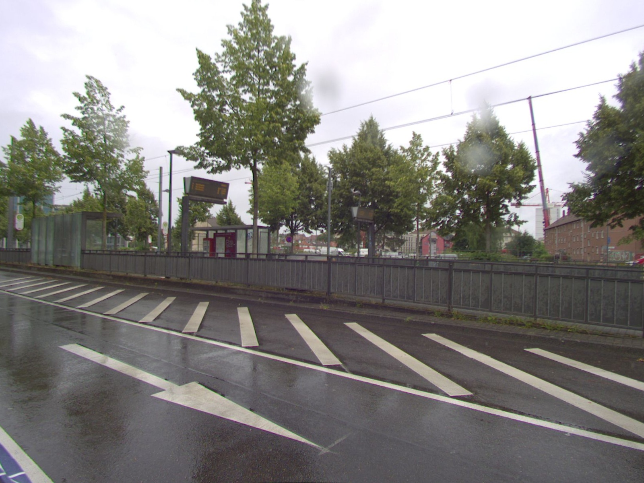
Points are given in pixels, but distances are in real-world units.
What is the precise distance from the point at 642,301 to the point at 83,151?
19.6 metres

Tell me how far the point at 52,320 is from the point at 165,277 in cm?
576

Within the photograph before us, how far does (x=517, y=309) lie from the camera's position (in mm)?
7018

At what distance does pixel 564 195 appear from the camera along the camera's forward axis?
27.4m

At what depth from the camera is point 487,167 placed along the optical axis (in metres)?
30.5

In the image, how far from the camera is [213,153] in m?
12.5

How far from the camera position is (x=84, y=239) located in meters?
18.4

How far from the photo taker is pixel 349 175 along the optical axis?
3477 cm

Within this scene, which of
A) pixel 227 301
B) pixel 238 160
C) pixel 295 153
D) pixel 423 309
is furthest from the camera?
pixel 238 160

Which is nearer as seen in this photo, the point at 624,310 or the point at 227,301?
the point at 624,310

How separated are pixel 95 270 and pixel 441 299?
607 inches

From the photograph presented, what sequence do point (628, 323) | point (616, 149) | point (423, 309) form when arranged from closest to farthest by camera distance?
point (628, 323), point (423, 309), point (616, 149)

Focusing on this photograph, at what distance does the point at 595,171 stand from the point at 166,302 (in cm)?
2910

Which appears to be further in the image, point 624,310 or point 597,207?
point 597,207

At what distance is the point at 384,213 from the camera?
119 feet

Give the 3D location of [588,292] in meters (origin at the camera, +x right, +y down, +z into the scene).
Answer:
(4.08, 0.76, 6.39)

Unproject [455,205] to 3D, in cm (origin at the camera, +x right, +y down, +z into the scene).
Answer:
(1053, -273, 3227)

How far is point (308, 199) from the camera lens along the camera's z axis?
40.5m

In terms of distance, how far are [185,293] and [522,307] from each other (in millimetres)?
8978

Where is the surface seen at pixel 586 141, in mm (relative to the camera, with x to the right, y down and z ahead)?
(16994, -6265, 26741)

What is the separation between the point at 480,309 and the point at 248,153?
675cm

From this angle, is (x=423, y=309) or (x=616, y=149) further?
(x=616, y=149)

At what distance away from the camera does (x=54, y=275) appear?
1914cm
